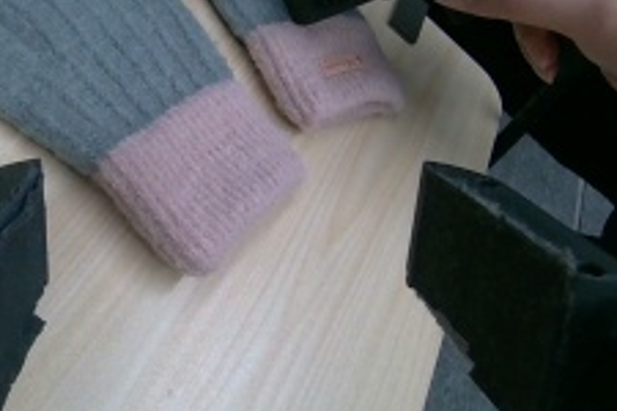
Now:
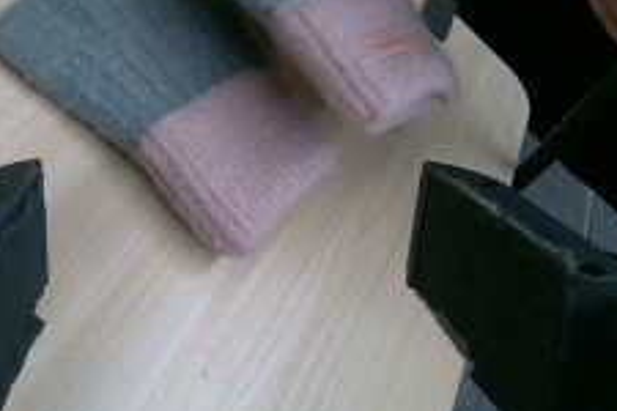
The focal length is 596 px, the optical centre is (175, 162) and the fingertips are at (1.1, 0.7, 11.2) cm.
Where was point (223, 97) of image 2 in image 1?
[184, 116]
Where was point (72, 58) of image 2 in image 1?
[31, 84]
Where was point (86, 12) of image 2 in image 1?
[45, 36]
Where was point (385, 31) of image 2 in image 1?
[335, 55]
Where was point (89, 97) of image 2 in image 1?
[48, 122]
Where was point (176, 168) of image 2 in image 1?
[135, 190]
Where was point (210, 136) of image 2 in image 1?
[170, 156]
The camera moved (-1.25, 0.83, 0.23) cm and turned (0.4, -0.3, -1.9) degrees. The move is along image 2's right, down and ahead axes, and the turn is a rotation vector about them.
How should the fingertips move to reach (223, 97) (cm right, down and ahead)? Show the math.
In image 1: (184, 116)
Lens distortion: small
Without the rotation = (184, 116) rotated by (-0.4, 0.3, 1.9) degrees = (189, 121)
Disparity in x = 189 - 223 = -34 px
Pixels from centre = 189 - 175 = 14 px
Depth = (focal length * move right - pixels from centre * move ahead) / disparity = (596 * (-1.25) - 14 * 0.23) / (-34) = (-745 - 3.22) / (-34) = -748.22 / (-34) = 22.0 cm
Right of the camera = (x - centre x) * depth / focal length = (223 - 175) * 22.0 / 596 = 1.8 cm
Down from the camera = (y - centre y) * depth / focal length = (97 - 162) * 22.0 / 596 = -2.4 cm
From the fingertips = (right, down, depth) - fingertips = (1.8, -2.4, 22.0) - (1.1, 0.7, 11.2) = (0.7, -3.1, 10.8) cm
Would closing now pinch that exact spot? no
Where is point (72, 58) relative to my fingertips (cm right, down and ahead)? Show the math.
In image 1: (31, 84)
Lens distortion: small
Without the rotation = (31, 84) rotated by (-0.4, 0.3, 1.9) degrees = (37, 84)
Disparity in x = 37 - 72 = -35 px
Pixels from centre = 37 - 175 = -138 px
Depth = (focal length * move right - pixels from centre * move ahead) / disparity = (596 * (-1.25) - (-138) * 0.23) / (-35) = (-745 - (-31.74)) / (-35) = -713.26 / (-35) = 20.4 cm
Right of the camera = (x - centre x) * depth / focal length = (72 - 175) * 20.4 / 596 = -3.5 cm
Down from the camera = (y - centre y) * depth / focal length = (58 - 162) * 20.4 / 596 = -3.6 cm
From the fingertips = (right, down, depth) - fingertips = (-3.5, -3.6, 20.4) - (1.1, 0.7, 11.2) = (-4.6, -4.3, 9.2) cm
Would closing now pinch that exact spot? no
